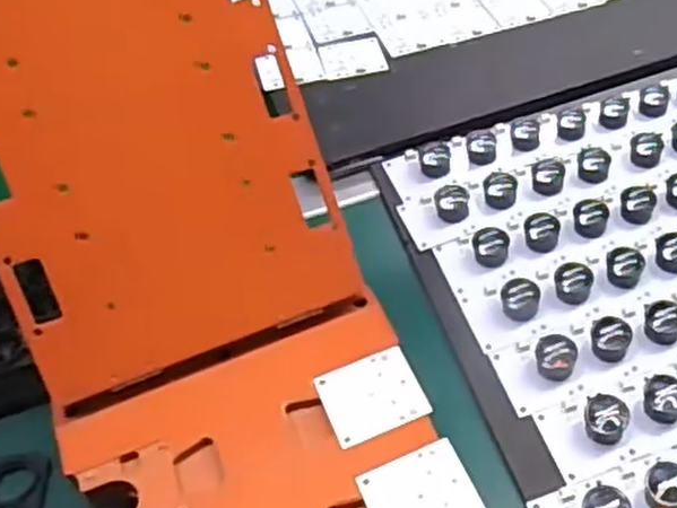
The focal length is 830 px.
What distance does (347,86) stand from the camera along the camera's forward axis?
24.90 inches

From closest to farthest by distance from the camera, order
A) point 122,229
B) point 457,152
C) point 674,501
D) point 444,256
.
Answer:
point 674,501 < point 122,229 < point 444,256 < point 457,152

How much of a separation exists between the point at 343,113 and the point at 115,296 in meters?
0.25

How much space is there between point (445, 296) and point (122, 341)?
7.11 inches

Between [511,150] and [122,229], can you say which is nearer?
[122,229]

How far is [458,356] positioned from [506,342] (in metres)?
0.03

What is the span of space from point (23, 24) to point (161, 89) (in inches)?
2.56

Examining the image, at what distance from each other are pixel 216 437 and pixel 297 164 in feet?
0.46

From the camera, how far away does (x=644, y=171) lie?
536mm

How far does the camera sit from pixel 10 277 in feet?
1.36

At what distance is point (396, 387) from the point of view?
0.42 m

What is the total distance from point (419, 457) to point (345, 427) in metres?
0.04

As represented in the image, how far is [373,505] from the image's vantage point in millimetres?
381

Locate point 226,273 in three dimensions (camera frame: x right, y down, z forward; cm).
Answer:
(-5.5, 1.0, 43.2)

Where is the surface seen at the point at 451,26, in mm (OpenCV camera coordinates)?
(91, -184, 661)

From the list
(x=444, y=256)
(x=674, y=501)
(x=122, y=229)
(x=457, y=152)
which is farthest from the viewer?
(x=457, y=152)

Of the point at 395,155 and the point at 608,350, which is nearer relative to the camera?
the point at 608,350

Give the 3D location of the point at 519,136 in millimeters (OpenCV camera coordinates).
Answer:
(126, -83, 568)

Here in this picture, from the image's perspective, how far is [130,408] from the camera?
436 mm

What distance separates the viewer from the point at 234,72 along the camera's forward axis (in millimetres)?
425

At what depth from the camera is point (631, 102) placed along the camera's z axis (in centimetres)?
57.1

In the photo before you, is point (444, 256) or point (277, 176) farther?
point (444, 256)

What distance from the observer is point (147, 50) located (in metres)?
0.42
